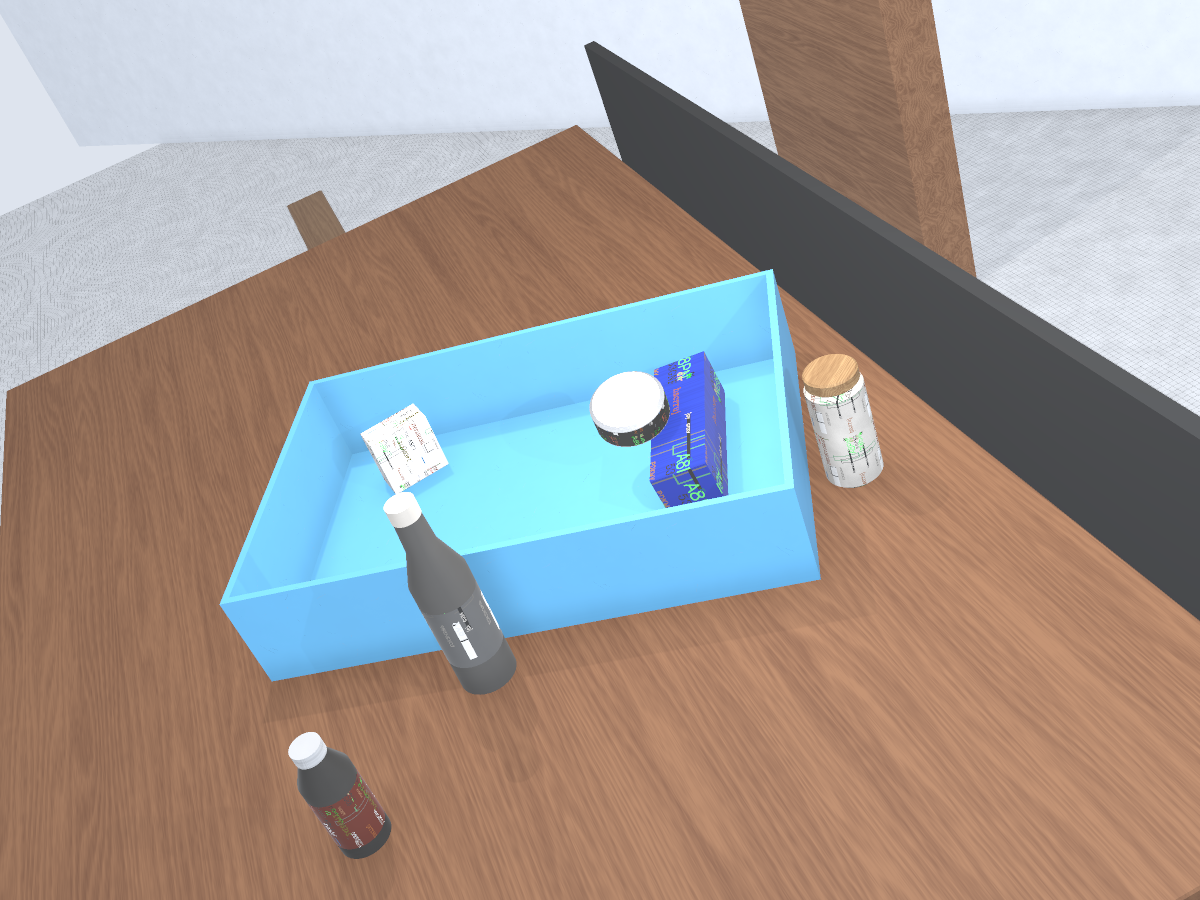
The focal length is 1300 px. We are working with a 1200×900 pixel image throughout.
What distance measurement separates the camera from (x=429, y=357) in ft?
5.266

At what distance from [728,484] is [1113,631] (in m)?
0.445

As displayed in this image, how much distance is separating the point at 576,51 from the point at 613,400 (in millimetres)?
2834

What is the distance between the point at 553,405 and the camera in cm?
164.0

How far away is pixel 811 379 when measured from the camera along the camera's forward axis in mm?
1290

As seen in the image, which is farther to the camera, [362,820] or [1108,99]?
[1108,99]

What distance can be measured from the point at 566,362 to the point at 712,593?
429mm

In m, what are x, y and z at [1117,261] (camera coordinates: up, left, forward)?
(0.397, -1.090, 2.730)

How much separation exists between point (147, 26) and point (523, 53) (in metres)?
1.796

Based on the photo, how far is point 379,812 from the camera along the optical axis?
1.171 m

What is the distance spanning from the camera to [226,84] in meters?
4.996

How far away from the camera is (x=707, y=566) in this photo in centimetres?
126.3

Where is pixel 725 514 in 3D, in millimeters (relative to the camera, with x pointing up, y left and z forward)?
(-61, -118, 1221)

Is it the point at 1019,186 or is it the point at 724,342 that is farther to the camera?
the point at 1019,186

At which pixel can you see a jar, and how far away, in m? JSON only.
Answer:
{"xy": [842, 420], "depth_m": 1.294}

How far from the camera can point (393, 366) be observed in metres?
1.617

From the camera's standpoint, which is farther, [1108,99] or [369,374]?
[1108,99]

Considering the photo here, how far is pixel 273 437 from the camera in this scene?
5.945ft

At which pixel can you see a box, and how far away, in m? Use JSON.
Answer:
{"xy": [404, 448], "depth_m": 1.579}
